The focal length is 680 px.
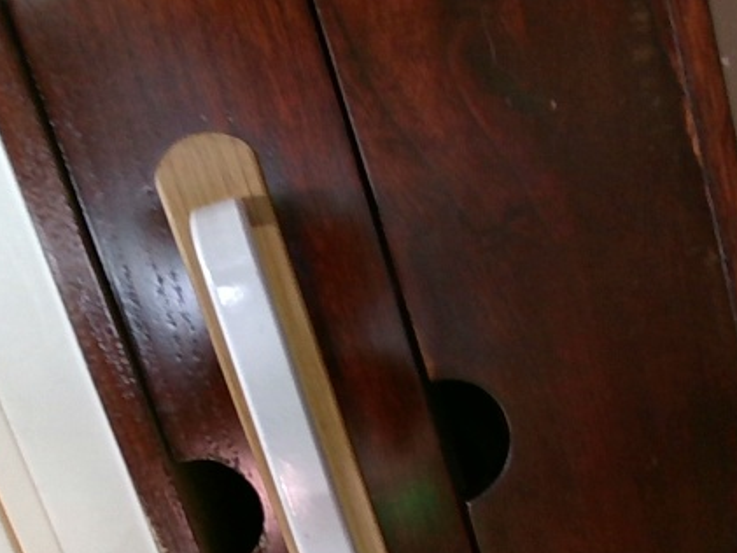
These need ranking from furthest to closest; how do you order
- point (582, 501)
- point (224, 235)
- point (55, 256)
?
point (582, 501) → point (55, 256) → point (224, 235)

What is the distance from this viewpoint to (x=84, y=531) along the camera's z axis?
201 mm

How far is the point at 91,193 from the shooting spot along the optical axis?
0.196m

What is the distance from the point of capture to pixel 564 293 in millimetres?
211

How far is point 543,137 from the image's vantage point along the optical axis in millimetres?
208

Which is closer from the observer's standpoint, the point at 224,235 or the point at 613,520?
the point at 224,235

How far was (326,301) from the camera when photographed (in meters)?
0.204

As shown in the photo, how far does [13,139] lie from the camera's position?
192 millimetres

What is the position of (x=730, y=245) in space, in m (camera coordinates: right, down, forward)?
(0.113, -0.009, 0.217)

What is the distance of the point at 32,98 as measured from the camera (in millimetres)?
192

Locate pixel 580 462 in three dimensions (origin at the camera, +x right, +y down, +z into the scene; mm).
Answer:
(68, 60, 215)

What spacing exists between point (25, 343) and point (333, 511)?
0.341 feet

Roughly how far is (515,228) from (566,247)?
0.017 metres

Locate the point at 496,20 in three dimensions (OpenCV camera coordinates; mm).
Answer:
(37, -73, 204)

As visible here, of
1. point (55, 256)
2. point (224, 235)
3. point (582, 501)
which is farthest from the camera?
point (582, 501)

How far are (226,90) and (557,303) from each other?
0.384 feet

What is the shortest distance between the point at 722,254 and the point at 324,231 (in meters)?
0.125

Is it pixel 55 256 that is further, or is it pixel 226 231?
pixel 55 256

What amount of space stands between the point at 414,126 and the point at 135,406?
11.7 centimetres

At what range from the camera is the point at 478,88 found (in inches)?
8.06

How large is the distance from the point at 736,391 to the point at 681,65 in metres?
0.103

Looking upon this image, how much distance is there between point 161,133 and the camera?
7.73 inches
